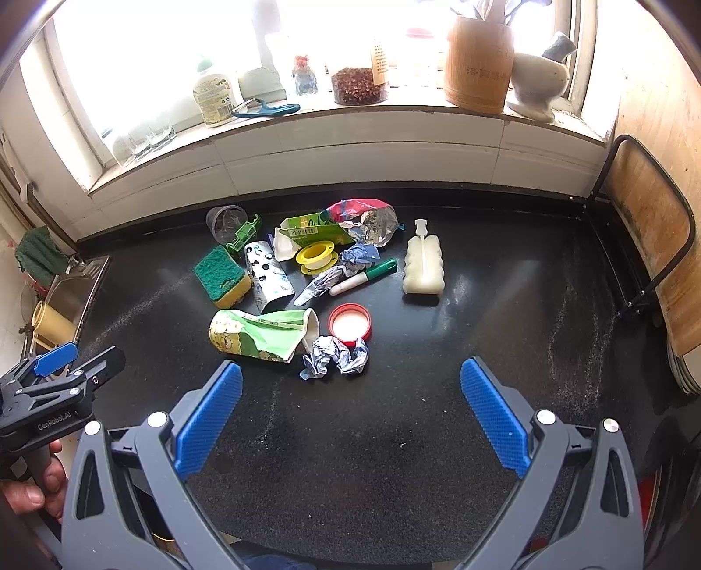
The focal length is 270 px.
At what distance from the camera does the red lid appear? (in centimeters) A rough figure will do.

33

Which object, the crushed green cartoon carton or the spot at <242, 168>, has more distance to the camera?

spot at <242, 168>

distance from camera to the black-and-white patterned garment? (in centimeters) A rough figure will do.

Black-and-white patterned garment not found

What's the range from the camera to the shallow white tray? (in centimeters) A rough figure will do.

Shallow white tray not visible

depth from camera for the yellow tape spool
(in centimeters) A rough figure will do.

38

